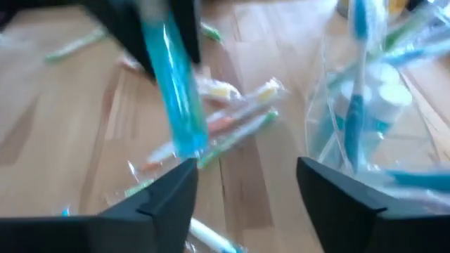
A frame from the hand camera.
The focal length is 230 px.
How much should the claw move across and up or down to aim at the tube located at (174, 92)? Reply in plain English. The end effector points straight at the tube located at (174, 92) after shifting 3.9 centimetres left and 3.1 centimetres up.
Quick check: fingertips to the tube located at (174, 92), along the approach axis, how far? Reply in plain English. To be level with the tube located at (174, 92), the gripper must still advance 2.1 centimetres.
